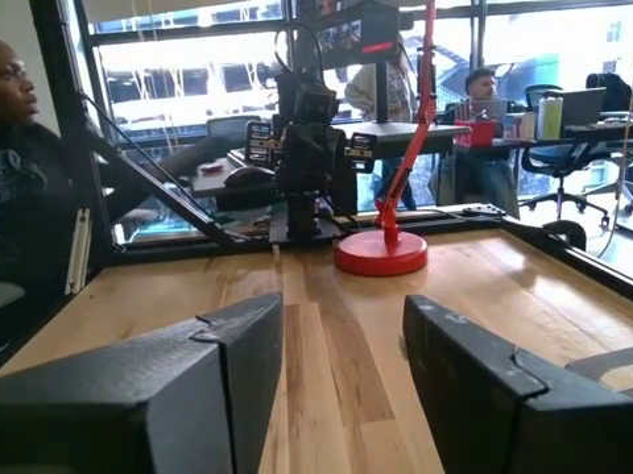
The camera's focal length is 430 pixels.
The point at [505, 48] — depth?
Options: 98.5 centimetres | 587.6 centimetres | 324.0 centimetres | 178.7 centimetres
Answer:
324.0 centimetres
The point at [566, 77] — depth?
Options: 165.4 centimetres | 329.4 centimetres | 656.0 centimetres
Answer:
329.4 centimetres
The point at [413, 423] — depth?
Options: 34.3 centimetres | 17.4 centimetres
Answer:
34.3 centimetres
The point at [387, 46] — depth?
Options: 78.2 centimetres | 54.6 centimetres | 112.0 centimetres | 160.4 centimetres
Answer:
112.0 centimetres
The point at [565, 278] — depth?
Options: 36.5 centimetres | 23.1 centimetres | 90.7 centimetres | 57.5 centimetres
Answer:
57.5 centimetres
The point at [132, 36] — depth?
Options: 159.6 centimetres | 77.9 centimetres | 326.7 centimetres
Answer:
326.7 centimetres
